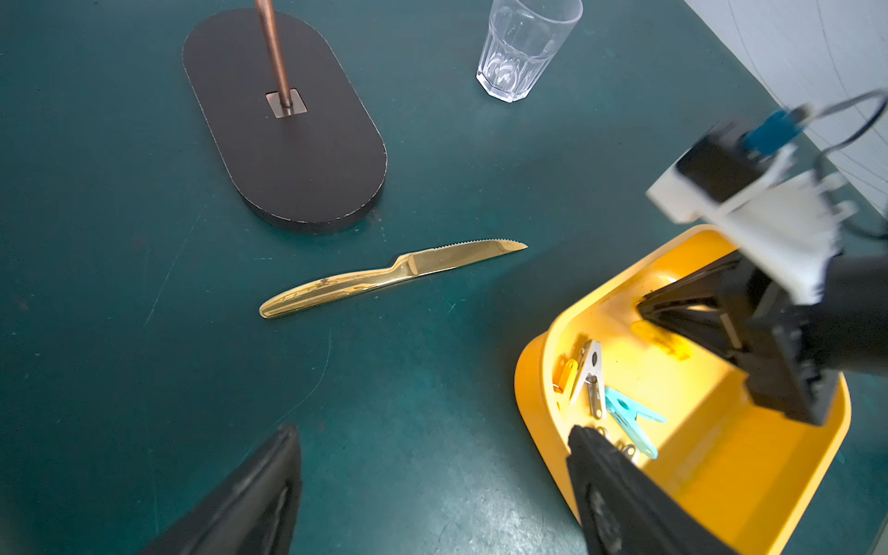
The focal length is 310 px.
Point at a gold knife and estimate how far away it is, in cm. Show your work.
Position in the image: (430, 261)
Edge pixels: (259, 308), (506, 239)
Size in pixels = √((506 - 259)² + (308 - 239)²) = 256 px
Actual size ≈ 19.6 cm
Depth = focal length × actual size / size in pixels = 310 × 19.6 / 256 = 23.7 cm
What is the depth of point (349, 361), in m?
0.211
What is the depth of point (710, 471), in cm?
22.8
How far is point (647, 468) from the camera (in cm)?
23.1
